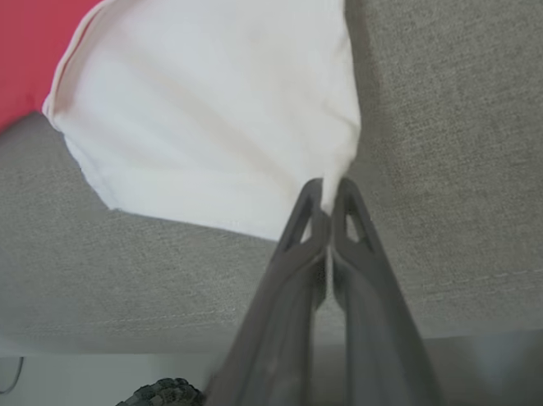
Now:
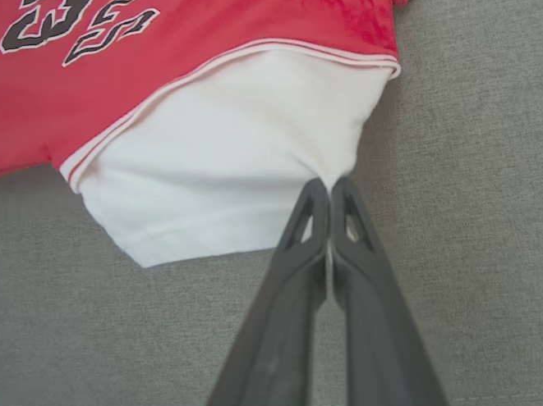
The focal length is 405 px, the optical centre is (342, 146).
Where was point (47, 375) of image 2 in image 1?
[61, 294]
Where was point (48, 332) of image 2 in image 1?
[49, 253]
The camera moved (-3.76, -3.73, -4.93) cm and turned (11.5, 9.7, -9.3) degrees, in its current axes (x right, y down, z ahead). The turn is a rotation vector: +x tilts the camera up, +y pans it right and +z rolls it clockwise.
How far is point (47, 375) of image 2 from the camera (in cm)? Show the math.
In image 1: (61, 294)
Lens distortion: too large to triangulate
Depth ≈ 22.2 cm
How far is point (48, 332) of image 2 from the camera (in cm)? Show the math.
In image 1: (49, 253)
Lens distortion: too large to triangulate
Depth ≈ 22.1 cm
